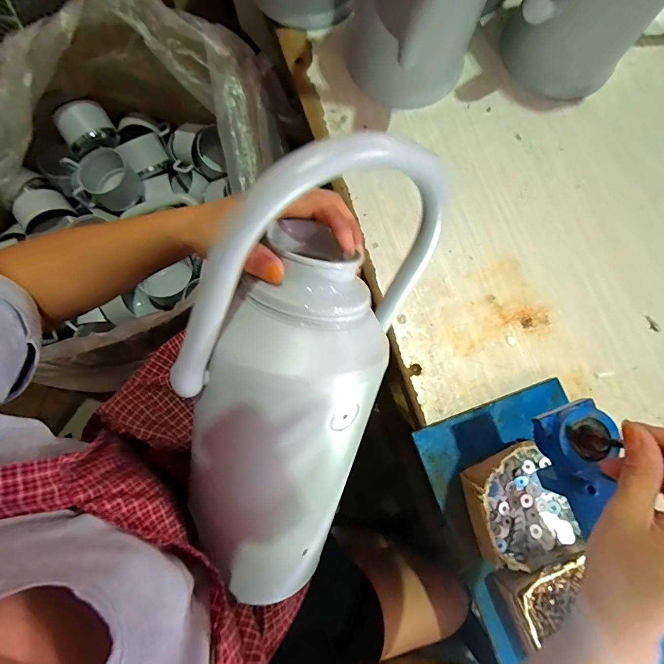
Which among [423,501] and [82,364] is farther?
[423,501]

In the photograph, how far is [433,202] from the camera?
0.883 feet

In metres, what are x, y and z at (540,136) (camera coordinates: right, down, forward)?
(0.308, -0.289, 0.576)

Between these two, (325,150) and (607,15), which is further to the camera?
(607,15)

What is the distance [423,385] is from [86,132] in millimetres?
920

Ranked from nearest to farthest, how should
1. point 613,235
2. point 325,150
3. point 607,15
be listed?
1. point 325,150
2. point 607,15
3. point 613,235

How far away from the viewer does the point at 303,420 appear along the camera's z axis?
0.28 m

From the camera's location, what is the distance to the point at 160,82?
848 mm

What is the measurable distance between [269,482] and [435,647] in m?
0.57

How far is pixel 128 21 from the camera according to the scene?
2.478 ft

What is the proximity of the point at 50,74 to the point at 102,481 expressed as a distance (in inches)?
35.78

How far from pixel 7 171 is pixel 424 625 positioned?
1152mm

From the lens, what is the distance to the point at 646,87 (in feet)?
2.01

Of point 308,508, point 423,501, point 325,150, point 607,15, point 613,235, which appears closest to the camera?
point 325,150

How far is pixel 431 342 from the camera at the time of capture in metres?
0.52

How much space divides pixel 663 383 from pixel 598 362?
0.09m

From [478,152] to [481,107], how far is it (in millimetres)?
86

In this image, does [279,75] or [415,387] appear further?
[279,75]

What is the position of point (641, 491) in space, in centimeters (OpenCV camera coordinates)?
(19.1, 9.8, 24.0)

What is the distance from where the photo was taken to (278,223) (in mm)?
304

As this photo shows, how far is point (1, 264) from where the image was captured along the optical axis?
34.6cm

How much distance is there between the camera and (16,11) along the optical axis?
0.88 meters

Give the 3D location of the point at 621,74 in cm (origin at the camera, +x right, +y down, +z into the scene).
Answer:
(45.5, -40.5, 61.0)
